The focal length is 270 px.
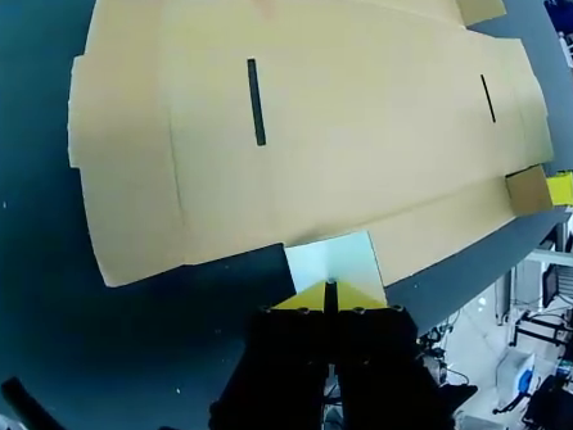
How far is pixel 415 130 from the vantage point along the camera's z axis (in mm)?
143

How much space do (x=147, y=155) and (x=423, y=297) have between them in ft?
0.577

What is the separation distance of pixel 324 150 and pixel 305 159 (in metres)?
0.011

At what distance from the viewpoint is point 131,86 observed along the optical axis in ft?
0.305

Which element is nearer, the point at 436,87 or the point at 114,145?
the point at 114,145

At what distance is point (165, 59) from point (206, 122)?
3.9 centimetres

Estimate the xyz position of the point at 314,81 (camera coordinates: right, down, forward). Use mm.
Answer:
(12, -67, 125)

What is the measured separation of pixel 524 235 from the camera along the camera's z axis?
0.195 m

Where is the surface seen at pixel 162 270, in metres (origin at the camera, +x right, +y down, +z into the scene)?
(-0.054, 0.025, 0.107)

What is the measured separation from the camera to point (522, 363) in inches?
51.02

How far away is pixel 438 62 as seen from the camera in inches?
5.79

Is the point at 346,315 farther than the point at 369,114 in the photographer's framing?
No

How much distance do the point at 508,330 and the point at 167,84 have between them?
2395 millimetres

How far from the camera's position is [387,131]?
0.452 feet

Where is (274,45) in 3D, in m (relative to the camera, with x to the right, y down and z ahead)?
(-0.009, -0.084, 0.117)

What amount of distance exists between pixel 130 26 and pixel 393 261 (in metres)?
0.180

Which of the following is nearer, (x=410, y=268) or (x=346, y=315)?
(x=346, y=315)

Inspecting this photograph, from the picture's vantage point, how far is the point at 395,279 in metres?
0.141

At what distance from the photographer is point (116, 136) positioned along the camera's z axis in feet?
0.305

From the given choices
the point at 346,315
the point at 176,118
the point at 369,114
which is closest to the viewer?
the point at 346,315

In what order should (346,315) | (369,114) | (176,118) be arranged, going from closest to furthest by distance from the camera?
(346,315) → (176,118) → (369,114)

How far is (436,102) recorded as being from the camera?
147mm

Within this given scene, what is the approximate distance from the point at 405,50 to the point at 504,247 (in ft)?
0.615
